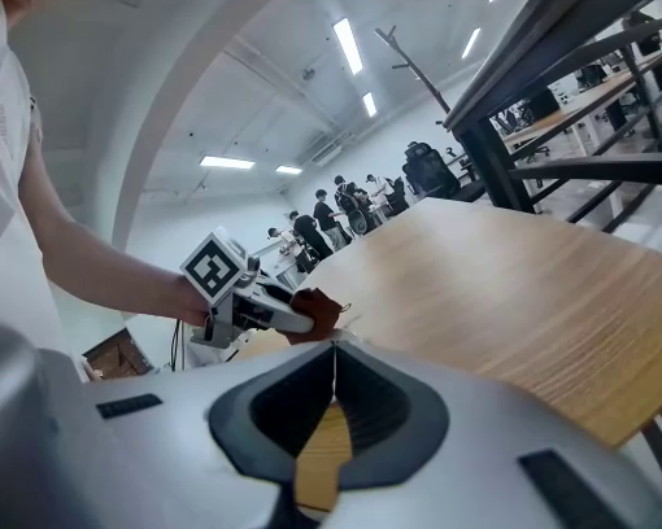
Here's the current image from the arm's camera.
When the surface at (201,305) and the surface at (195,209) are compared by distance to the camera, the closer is the surface at (201,305).
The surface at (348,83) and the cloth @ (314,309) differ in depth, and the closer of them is the cloth @ (314,309).
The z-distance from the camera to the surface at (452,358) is 0.16 metres.
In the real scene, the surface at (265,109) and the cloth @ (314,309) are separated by 3.76 metres, point to point.
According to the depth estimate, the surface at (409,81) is 3.52 metres from the camera.
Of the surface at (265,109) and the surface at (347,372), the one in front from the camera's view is the surface at (347,372).
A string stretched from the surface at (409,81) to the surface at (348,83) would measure 1.88 metres.
